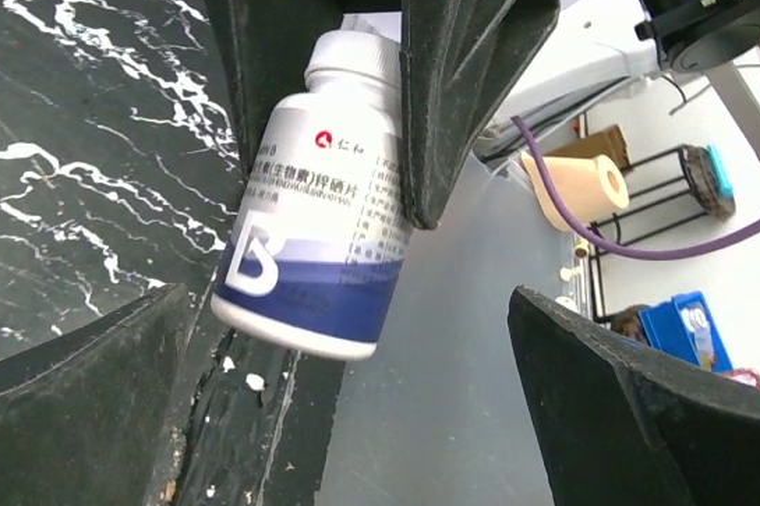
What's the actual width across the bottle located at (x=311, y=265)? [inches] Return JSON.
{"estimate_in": 1.7}
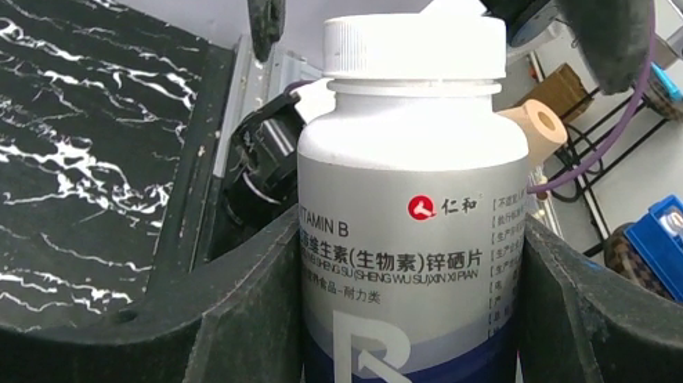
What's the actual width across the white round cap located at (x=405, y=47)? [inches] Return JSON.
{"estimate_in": 0.5}
